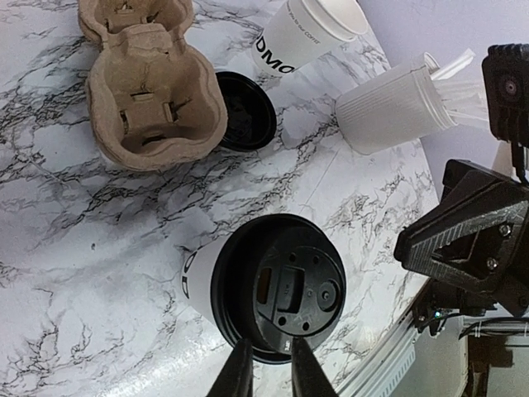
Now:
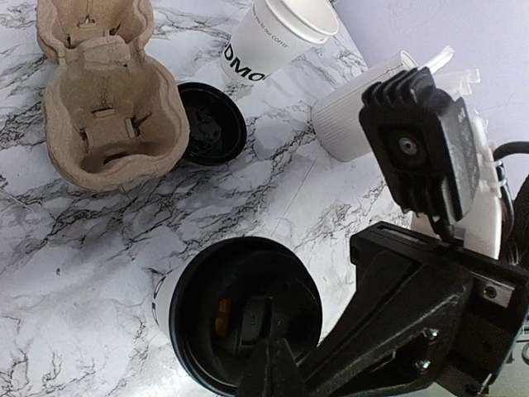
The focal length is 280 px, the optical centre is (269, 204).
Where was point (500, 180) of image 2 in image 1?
moved
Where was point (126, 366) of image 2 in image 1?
[154, 339]
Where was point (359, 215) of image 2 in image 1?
[376, 207]
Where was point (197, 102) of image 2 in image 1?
[230, 91]
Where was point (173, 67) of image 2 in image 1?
[208, 56]
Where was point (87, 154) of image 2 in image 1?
[126, 135]
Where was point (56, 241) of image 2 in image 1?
[92, 217]
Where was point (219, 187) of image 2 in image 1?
[249, 172]
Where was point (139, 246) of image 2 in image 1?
[172, 225]
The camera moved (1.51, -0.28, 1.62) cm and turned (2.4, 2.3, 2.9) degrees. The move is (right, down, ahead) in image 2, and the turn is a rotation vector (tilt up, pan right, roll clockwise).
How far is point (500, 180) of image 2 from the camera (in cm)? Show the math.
Same point in image 1: it moved, so can't triangulate
Depth ≈ 9.1 cm
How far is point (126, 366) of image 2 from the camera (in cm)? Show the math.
Same point in image 1: (154, 339)
Lens distortion: too large to triangulate
Depth ≈ 17.6 cm
